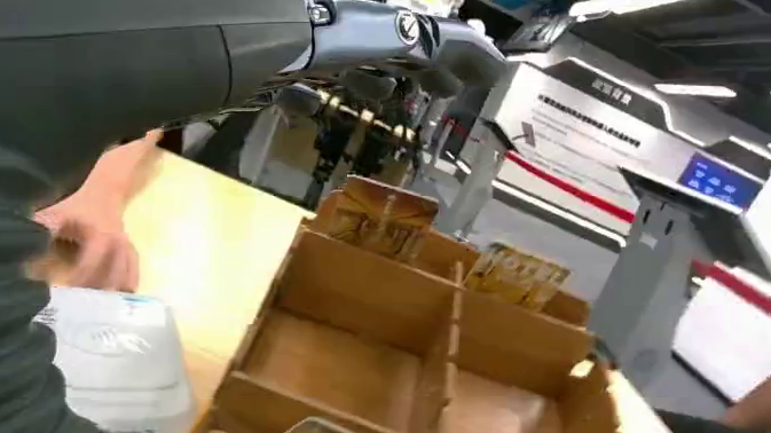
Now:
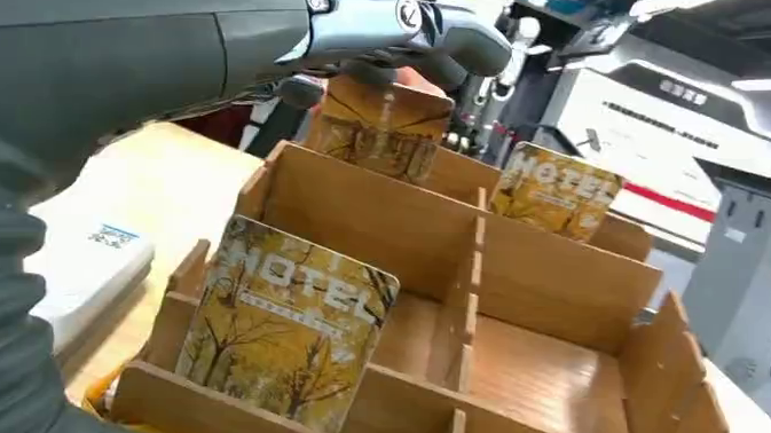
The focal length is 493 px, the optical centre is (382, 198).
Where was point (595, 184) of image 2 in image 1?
[548, 272]
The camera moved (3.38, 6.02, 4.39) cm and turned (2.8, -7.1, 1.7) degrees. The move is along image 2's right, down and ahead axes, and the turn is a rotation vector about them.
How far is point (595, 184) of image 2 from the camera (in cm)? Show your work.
In image 1: (548, 272)
Lens distortion: small
Without the rotation = (548, 272) rotated by (-2.8, 7.1, -1.7) degrees = (624, 295)
Shift in y = 295 - 184 = 111 px
Pixels from centre = 295 - 198 = 97 px
Depth = (focal length * move down - pixels from centre * move ahead) / shift = (493 * 6.02 - 97 * 4.39) / 111 = (2967.86 - 425.83) / 111 = 2542.03 / 111 = 22.9 cm
